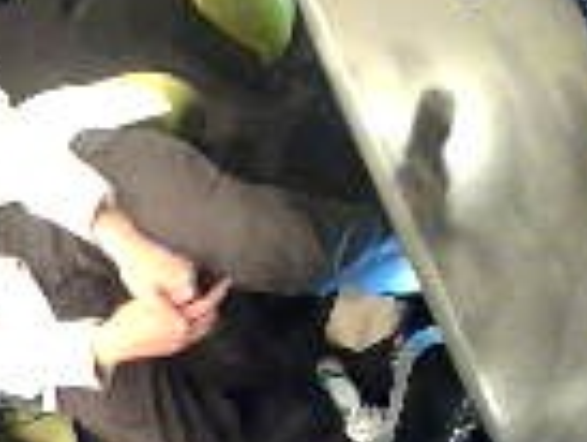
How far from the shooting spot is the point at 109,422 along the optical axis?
33.6 cm

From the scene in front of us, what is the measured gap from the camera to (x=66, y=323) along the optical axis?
1.110 ft

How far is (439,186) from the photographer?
145 millimetres

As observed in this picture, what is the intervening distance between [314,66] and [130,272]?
2.755 ft

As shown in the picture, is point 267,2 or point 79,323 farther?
point 267,2

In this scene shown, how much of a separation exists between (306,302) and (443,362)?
44.8cm

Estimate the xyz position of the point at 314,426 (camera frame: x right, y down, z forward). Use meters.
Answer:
(0.066, 0.403, 0.582)

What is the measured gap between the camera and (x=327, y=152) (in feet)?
3.057

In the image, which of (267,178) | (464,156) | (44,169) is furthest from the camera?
(267,178)

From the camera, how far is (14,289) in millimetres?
325

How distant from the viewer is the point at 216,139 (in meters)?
0.943

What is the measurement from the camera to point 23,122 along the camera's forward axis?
302 millimetres

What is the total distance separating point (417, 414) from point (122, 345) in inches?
20.96

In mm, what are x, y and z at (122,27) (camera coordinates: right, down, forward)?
(-579, -748, 983)

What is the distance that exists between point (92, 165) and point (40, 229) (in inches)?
5.04

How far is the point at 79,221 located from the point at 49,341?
0.566 feet

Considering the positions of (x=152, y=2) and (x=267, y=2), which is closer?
(x=267, y=2)

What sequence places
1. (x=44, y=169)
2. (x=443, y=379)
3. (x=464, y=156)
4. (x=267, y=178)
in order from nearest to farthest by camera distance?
(x=464, y=156) → (x=44, y=169) → (x=443, y=379) → (x=267, y=178)

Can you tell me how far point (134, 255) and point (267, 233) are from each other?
0.159 m

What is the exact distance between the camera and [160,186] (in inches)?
14.36

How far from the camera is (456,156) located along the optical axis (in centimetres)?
14.5

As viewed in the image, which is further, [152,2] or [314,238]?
[152,2]

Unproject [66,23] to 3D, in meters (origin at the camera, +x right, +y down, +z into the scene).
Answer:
(-0.877, -0.884, 1.008)
